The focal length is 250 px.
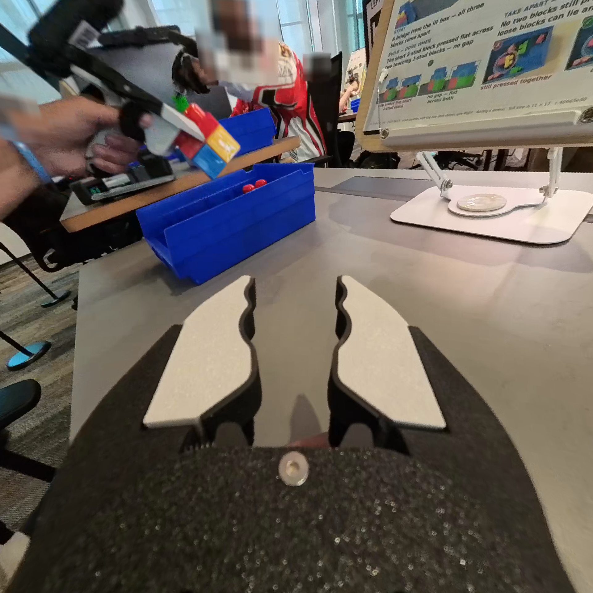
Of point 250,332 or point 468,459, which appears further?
point 250,332

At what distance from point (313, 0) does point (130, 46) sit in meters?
3.957

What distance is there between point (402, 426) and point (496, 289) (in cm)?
26.5

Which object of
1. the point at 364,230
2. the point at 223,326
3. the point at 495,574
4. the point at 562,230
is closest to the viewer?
the point at 495,574

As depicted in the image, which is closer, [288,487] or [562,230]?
[288,487]

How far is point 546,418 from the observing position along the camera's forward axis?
16.0 cm

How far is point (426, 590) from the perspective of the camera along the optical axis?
0.036m

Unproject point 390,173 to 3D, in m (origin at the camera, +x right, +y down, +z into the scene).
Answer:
(0.240, -0.313, 0.633)

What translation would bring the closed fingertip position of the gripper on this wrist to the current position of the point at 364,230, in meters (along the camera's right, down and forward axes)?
(0.116, -0.103, 0.279)

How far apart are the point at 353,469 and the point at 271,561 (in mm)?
20

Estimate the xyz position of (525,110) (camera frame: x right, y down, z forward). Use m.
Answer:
(0.220, -0.179, 0.239)

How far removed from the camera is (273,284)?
1.168ft

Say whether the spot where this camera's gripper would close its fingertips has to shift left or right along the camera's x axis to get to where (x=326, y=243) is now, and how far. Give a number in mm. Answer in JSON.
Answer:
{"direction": "right", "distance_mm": 51}

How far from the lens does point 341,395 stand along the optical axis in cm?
7.0

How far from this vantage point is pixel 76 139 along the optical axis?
296 mm

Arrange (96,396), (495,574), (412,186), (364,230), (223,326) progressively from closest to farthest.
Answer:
(495,574) < (223,326) < (96,396) < (364,230) < (412,186)

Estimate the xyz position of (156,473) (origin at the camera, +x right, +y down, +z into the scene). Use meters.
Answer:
(-0.027, 0.034, 0.048)

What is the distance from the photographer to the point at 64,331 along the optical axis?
1890 mm

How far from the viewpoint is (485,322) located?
0.227 metres

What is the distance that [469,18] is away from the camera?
26.6cm

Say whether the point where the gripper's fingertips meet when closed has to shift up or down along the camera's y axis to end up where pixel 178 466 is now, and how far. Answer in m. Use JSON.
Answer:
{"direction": "down", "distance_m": 0.043}

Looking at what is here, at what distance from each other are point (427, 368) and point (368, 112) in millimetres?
419

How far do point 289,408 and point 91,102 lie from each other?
1.307ft

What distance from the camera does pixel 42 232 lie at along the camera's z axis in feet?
5.218

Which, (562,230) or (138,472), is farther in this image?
(562,230)

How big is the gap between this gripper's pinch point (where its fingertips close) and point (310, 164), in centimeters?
37.6

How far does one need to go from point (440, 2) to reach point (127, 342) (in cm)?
55.6
